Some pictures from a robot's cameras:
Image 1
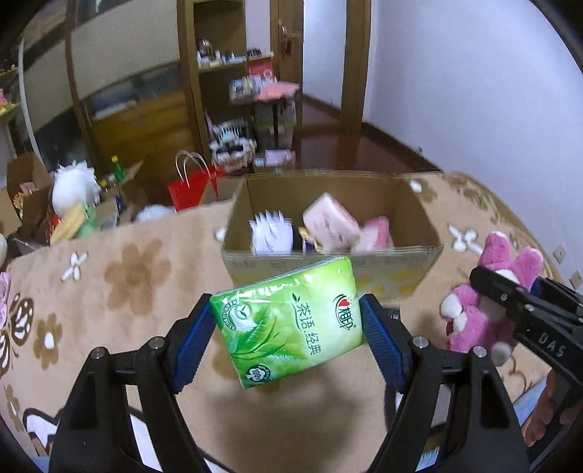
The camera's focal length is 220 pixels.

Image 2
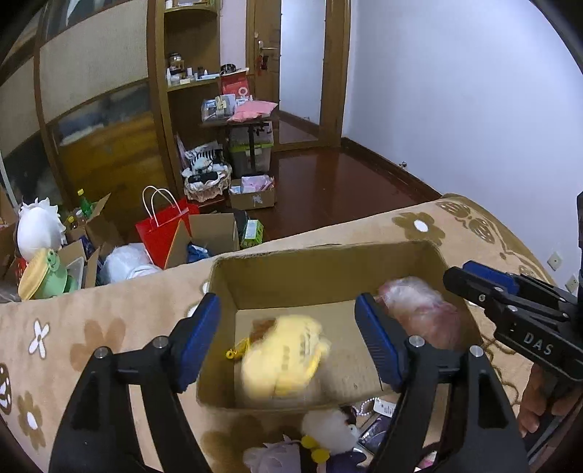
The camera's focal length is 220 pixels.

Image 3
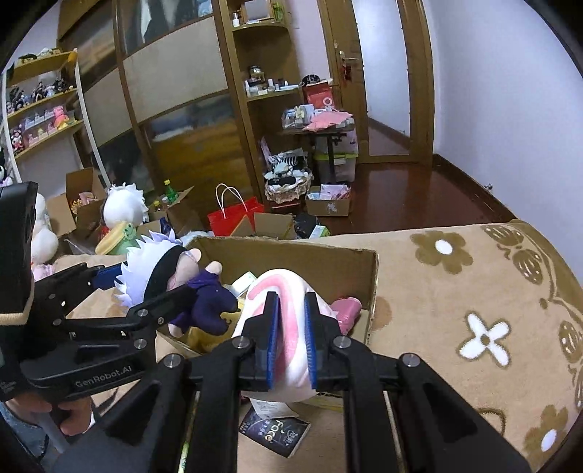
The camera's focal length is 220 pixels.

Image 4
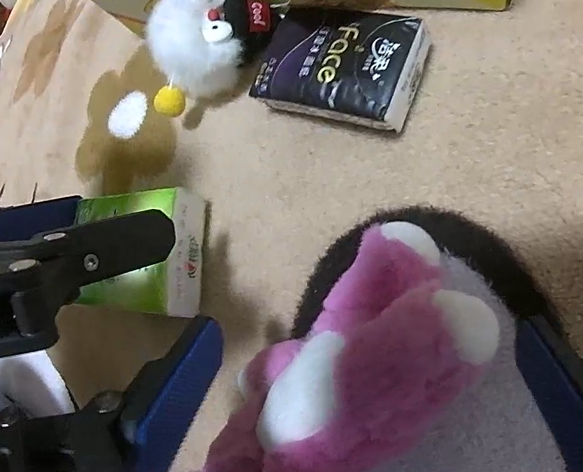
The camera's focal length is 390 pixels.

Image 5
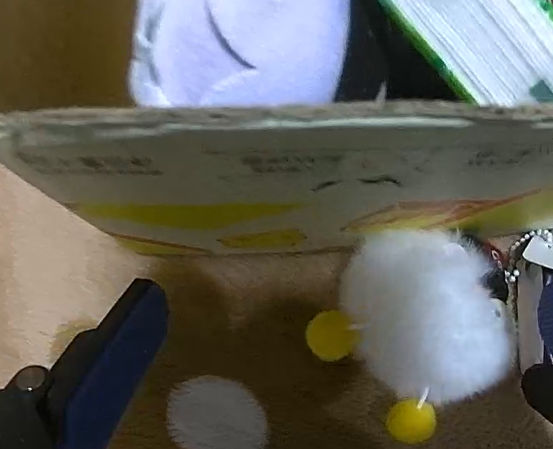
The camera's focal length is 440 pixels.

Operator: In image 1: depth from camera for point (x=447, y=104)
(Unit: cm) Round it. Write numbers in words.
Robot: one hundred six centimetres
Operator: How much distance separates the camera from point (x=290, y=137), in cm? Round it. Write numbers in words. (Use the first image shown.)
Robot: one hundred fifty-three centimetres
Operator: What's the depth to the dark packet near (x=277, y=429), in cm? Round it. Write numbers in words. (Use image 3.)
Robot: seventeen centimetres
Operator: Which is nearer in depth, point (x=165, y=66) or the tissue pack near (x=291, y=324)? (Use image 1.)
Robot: the tissue pack near (x=291, y=324)
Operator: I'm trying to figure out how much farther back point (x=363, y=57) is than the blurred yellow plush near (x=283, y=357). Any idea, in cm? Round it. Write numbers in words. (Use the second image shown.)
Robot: one hundred nineteen centimetres
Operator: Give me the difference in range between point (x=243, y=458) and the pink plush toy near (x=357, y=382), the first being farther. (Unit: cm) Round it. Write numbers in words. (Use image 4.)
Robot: two centimetres
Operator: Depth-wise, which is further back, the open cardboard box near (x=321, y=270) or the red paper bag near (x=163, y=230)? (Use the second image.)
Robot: the red paper bag
